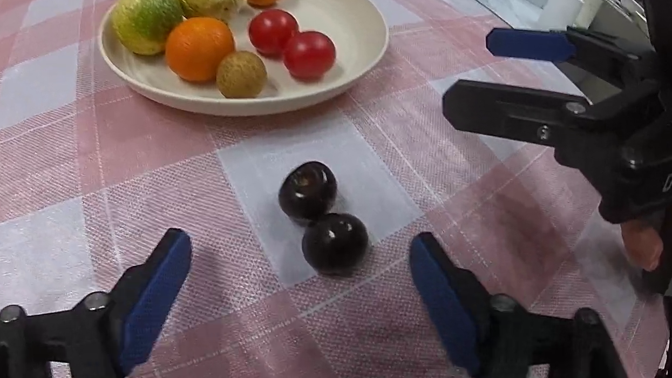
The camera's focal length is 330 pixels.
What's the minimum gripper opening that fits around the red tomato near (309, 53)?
roughly 3.1 cm
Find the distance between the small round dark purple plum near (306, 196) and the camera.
Roughly 12.9 cm.
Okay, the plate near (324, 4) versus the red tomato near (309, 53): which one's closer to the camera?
the red tomato
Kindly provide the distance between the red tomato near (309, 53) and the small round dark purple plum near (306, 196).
roughly 9.0 cm
